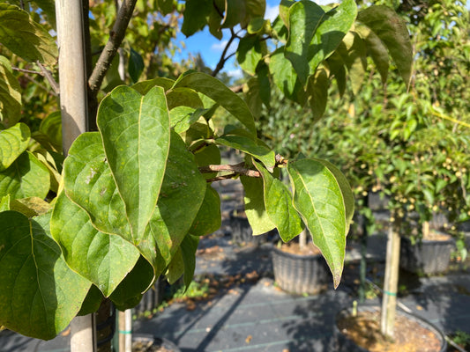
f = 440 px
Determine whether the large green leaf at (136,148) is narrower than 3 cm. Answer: No.
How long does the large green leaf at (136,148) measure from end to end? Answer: Approximately 10.5 cm.
